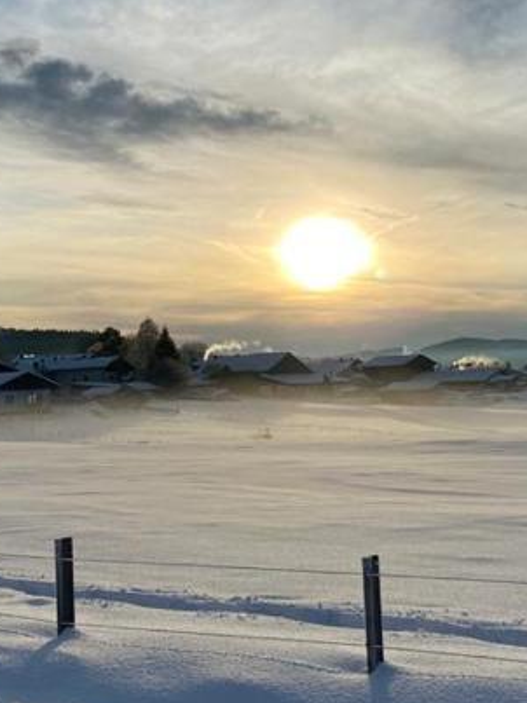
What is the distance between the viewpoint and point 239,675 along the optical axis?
30.3 feet

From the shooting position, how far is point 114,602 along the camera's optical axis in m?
13.8

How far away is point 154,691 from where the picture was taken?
922 centimetres

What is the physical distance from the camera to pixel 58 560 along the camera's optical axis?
11.6m

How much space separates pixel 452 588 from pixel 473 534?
6.02m

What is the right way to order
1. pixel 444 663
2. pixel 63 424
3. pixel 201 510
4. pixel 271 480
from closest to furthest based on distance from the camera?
1. pixel 444 663
2. pixel 201 510
3. pixel 271 480
4. pixel 63 424

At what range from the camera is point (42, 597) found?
14.2 m

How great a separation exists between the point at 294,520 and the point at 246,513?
1.82 meters

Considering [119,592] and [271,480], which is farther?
[271,480]

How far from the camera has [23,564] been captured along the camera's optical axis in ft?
55.6

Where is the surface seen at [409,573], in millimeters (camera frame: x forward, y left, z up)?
(15880, -2215, -3342)

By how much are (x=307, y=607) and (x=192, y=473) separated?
24236mm

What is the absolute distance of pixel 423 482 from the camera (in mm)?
33436

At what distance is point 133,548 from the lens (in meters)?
18.7

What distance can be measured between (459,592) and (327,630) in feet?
9.00

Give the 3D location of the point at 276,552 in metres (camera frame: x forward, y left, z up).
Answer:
(18.22, -0.26, -3.43)

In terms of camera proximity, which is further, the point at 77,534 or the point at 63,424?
the point at 63,424

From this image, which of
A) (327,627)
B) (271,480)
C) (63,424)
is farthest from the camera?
(63,424)

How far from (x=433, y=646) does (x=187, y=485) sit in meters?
22.0

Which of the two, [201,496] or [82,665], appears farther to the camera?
[201,496]

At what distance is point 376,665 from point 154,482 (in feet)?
79.9

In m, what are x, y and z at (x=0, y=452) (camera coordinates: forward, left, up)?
(48.68, 11.60, -4.50)

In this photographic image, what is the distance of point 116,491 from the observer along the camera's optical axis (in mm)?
30359
